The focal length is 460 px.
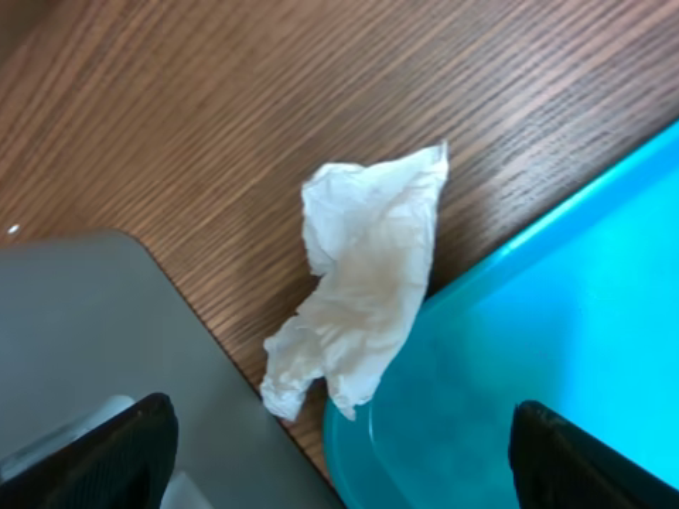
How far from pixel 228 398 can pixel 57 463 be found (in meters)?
0.135

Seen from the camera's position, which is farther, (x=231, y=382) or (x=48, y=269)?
(x=231, y=382)

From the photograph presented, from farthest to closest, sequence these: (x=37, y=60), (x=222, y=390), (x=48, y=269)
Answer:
1. (x=37, y=60)
2. (x=222, y=390)
3. (x=48, y=269)

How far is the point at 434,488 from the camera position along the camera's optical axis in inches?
7.34

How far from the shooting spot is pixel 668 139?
5.64 inches

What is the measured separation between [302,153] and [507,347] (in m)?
0.111

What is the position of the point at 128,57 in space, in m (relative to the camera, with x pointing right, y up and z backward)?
(-0.094, 0.088, -0.205)

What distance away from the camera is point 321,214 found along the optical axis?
182 millimetres

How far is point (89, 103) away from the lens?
21.3 cm

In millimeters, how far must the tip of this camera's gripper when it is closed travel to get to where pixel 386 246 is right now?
83

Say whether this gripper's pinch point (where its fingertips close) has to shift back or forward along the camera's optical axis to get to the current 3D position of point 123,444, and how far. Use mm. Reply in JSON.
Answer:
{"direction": "back", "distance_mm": 22}

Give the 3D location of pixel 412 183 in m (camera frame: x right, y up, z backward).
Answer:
(0.027, 0.026, -0.168)

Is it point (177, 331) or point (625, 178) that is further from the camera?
point (177, 331)

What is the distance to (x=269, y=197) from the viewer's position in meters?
0.195

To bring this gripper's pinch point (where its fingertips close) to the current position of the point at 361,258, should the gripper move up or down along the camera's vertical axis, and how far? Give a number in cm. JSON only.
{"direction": "up", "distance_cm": 3.3}

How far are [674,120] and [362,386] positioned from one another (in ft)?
0.453

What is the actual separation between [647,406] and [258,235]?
16.2cm

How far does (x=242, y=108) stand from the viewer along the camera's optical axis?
193mm

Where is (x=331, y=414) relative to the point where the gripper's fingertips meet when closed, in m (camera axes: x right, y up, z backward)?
(-0.003, -0.029, -0.084)

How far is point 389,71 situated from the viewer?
6.89 inches

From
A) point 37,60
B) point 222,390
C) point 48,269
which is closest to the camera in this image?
point 48,269

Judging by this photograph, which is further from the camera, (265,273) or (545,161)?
(265,273)

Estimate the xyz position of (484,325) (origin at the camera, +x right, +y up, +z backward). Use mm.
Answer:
(55, -27, -173)

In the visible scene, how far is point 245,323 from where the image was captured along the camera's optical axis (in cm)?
20.5

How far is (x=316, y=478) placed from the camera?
201 millimetres

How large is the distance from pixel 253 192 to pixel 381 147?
0.057 metres

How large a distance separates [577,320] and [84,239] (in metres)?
0.202
